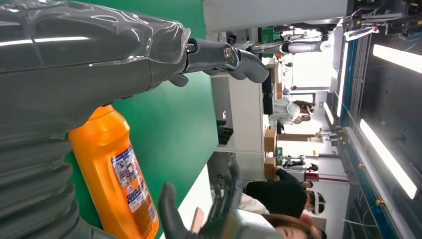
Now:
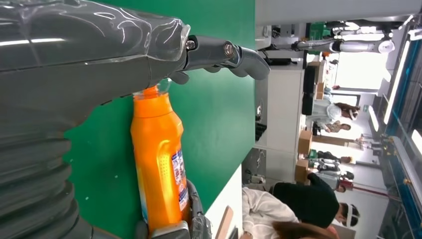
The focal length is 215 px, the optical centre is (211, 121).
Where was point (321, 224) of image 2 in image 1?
[293, 214]
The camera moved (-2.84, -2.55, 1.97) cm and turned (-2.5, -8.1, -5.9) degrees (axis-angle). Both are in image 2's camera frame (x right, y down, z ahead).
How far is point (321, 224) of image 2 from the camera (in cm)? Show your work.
Same point in image 1: (293, 214)
Lens distortion: small
With the camera's turn undone = (293, 214) rotated by (2.5, 8.1, 5.9) degrees = (318, 218)
Shift in y = 218 - 224 = -6 px, too small to triangulate
Depth by eye ≈ 189.1 cm
